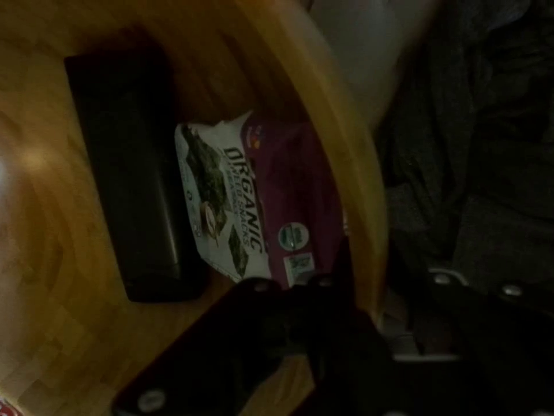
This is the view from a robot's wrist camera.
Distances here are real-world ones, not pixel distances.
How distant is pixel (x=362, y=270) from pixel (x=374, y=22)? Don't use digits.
Sixty-three centimetres.

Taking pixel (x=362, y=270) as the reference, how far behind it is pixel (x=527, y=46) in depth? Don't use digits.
Fifty-eight centimetres.

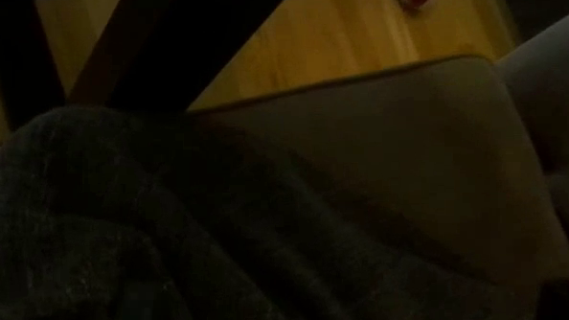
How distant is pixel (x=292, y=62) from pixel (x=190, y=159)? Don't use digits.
Seventy-eight centimetres.

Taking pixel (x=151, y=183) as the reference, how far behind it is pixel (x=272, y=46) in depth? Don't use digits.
Seventy-nine centimetres.

